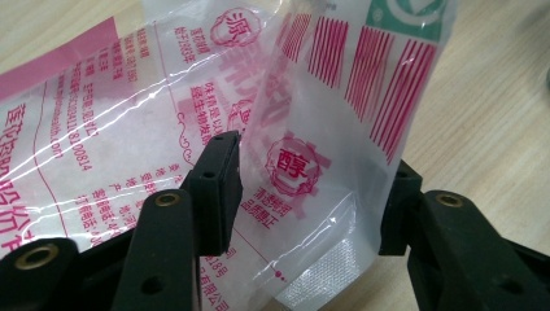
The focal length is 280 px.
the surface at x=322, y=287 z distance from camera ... 3.3 inches
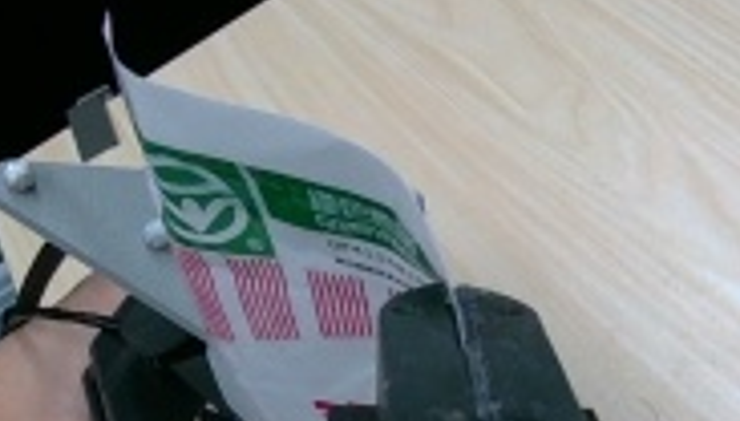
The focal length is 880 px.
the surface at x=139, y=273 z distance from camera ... 7.3 inches
